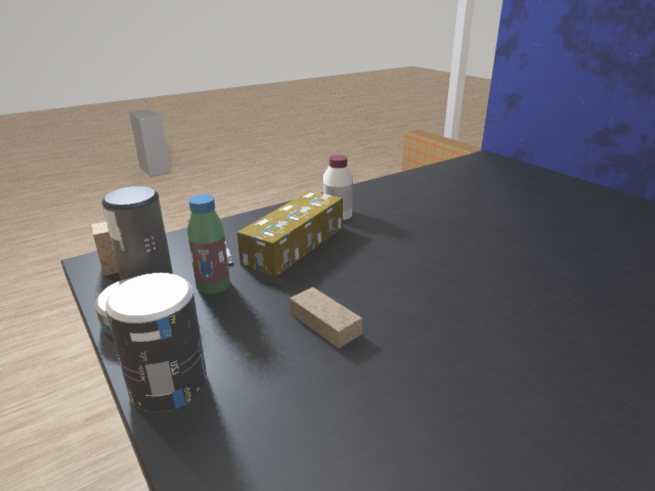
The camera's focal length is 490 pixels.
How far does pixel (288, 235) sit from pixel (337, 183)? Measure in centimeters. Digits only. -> 16.8
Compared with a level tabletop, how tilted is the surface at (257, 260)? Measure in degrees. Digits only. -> 90
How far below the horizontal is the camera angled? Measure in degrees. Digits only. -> 28
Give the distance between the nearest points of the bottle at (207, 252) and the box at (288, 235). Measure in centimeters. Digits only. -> 3.5
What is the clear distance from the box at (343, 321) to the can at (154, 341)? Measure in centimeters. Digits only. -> 12.5
